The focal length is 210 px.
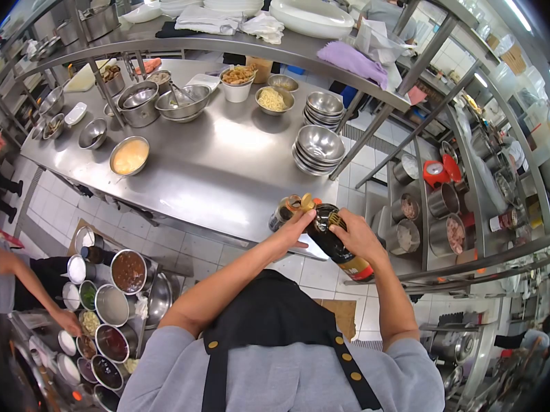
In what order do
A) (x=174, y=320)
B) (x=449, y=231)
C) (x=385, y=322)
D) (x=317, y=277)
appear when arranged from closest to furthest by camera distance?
(x=174, y=320) → (x=385, y=322) → (x=449, y=231) → (x=317, y=277)

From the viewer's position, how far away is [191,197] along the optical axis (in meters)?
0.70

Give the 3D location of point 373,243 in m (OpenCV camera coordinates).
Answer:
(0.201, 0.077, 0.393)

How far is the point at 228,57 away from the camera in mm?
1101

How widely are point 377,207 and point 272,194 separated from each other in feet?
3.88

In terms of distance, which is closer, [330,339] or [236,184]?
[330,339]

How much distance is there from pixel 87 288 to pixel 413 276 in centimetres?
187.8

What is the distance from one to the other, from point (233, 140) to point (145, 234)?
1.18 meters

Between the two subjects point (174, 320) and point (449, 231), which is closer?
point (174, 320)

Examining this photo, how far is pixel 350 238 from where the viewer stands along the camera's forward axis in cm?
41.1

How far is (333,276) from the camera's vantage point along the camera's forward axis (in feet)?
5.16

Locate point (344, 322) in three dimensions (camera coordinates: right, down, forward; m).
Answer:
(0.584, 0.964, 1.491)

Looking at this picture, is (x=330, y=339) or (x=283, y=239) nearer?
(x=330, y=339)

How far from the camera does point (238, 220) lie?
707 millimetres

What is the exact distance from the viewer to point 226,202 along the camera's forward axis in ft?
2.35

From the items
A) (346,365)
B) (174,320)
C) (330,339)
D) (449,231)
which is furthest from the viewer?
(449,231)

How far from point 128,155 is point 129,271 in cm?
43.2

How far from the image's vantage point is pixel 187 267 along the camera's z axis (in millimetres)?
1443

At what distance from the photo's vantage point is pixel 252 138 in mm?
842

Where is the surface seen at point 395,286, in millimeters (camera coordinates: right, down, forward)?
(258, 172, 373)

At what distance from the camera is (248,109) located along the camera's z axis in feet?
3.00

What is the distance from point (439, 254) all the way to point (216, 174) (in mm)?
1080

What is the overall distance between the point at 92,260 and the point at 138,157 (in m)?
0.42
